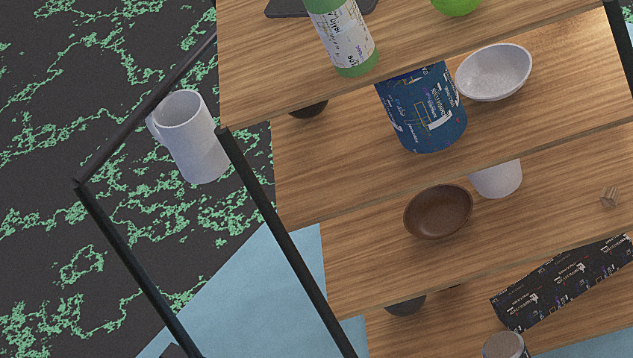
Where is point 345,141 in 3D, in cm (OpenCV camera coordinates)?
(3.5, -4.6, 188.5)

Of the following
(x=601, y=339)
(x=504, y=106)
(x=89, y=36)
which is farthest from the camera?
(x=89, y=36)

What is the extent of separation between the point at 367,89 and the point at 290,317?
43.2 cm

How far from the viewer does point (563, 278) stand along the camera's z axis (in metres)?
2.02

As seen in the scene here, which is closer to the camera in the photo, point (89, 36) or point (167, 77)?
point (167, 77)

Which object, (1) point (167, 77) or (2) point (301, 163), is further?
(1) point (167, 77)

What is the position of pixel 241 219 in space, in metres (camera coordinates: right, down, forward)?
(-0.168, 0.091, 3.418)

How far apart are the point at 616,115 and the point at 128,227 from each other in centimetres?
196.6

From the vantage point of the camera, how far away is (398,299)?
191.5cm

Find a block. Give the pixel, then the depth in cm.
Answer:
(610, 197), 187.5 cm

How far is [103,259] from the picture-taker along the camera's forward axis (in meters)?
3.50

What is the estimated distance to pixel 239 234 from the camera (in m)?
3.39

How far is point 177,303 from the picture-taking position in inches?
130.14

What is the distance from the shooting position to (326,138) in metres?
1.90

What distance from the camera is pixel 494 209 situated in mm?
1958

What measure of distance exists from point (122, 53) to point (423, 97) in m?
2.40

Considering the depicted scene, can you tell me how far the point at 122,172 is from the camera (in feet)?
12.11

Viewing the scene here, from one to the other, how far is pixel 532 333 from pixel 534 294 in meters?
0.05
